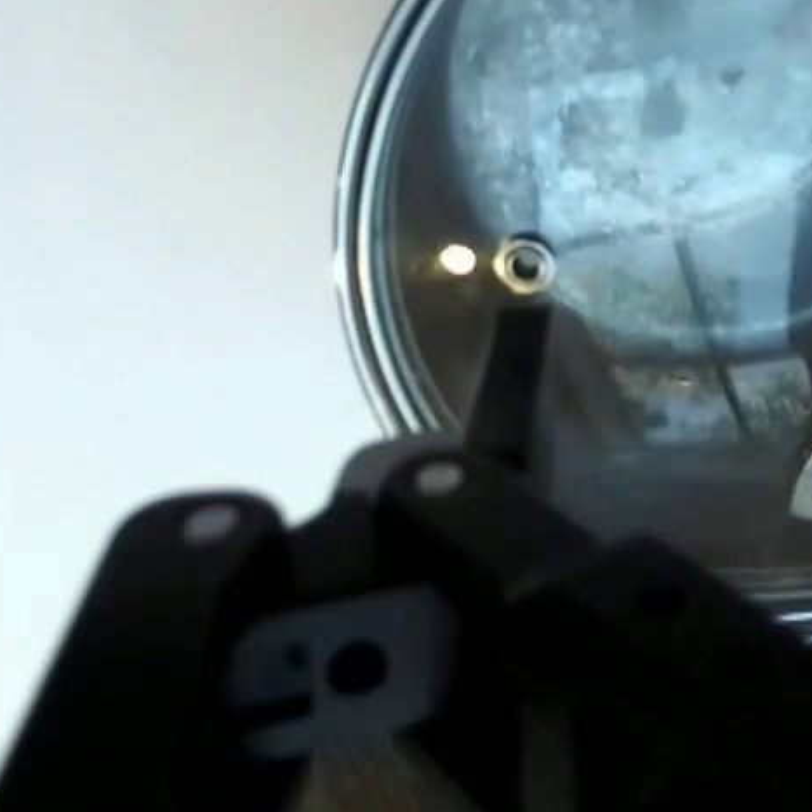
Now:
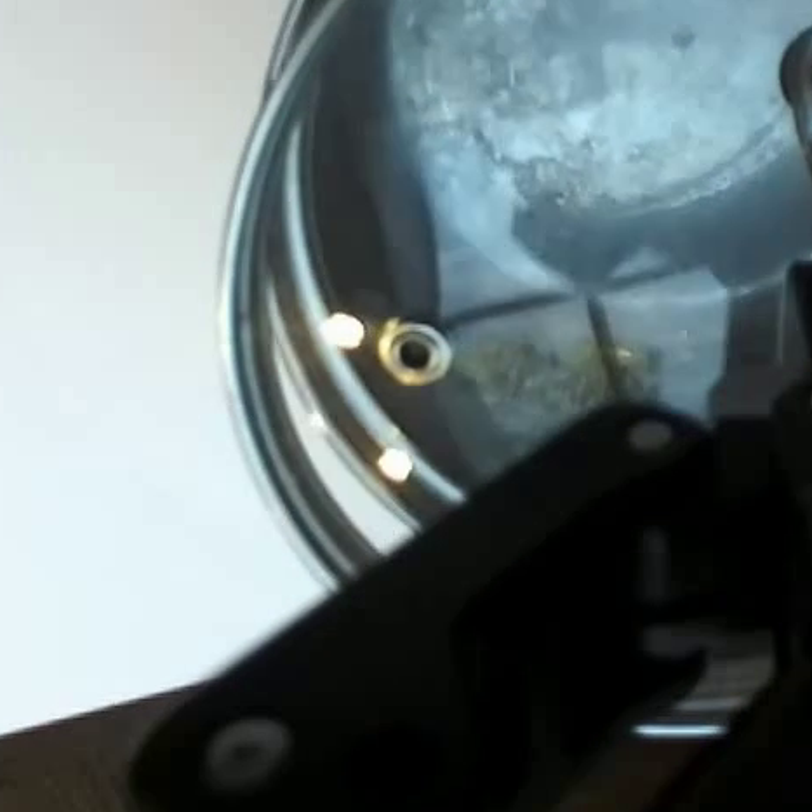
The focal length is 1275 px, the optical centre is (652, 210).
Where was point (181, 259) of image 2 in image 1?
[279, 327]
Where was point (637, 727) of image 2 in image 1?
on the gripper
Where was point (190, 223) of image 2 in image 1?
[287, 293]
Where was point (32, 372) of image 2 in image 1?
[140, 435]
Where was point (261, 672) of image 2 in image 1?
on the gripper
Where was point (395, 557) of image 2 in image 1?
on the gripper
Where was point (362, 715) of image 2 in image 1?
on the gripper
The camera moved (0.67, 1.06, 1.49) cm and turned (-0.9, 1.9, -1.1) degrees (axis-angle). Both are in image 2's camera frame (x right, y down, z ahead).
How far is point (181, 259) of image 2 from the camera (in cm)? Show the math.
Same point in image 1: (279, 327)
Lens distortion: small
With the camera's turn undone = (279, 327) rotated by (0.9, -1.9, 1.1) degrees = (231, 300)
Parallax in x = 231 - 181 = 50 px
Pixels from centre = 231 - 652 = -421 px
Depth = (focal length · move right - pixels from centre · move ahead) / parallax = (1275 · 0.67 - (-421) · 1.49) / 50 = (854.25 - (-627.29)) / 50 = 1481.54 / 50 = 29.6 cm
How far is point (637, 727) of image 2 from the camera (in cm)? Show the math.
Same point in image 1: it moves with the camera, so can't triangulate
Depth by eye ≈ 11.7 cm
